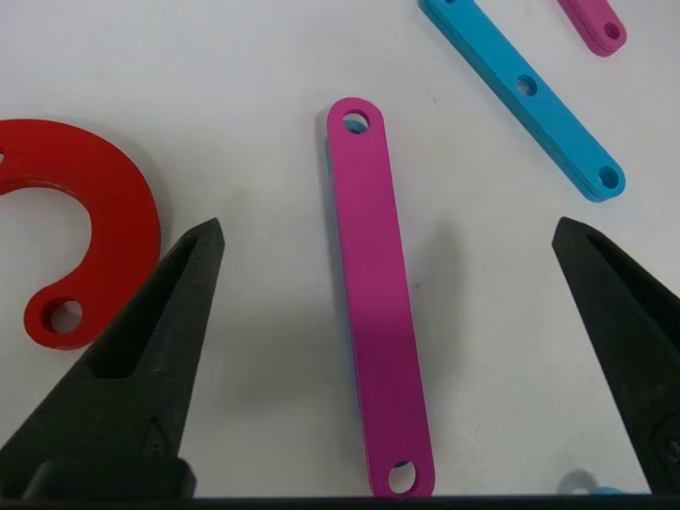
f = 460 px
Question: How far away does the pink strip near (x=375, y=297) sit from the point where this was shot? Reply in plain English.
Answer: It's 14.1 cm away.

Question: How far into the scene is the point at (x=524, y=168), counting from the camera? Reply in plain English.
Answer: About 17.9 cm from the camera.

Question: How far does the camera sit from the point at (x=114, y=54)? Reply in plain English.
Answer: The depth is 15.4 cm.

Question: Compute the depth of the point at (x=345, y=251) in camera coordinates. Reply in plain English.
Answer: About 14.2 cm from the camera.

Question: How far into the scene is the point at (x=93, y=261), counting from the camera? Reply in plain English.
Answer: Estimated at 13.2 cm.

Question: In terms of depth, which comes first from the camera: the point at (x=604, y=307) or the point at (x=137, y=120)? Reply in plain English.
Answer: The point at (x=604, y=307) is nearer.

